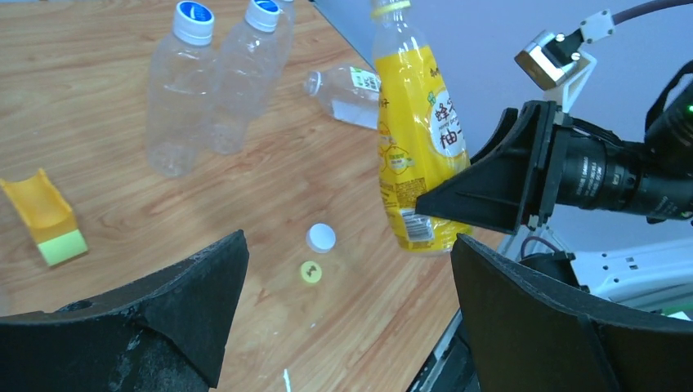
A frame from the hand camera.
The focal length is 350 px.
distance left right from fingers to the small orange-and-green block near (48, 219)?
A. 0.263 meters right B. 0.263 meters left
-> B.
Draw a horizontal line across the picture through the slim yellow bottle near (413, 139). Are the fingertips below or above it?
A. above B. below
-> B.
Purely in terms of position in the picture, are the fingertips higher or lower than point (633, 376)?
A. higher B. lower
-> A.
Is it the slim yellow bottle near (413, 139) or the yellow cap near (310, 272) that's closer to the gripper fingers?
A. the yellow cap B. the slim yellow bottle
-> B.
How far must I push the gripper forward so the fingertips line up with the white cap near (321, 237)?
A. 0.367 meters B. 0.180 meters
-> B.
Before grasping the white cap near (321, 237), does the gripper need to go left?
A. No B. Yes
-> B.
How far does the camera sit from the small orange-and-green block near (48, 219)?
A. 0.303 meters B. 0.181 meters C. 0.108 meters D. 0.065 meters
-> A.
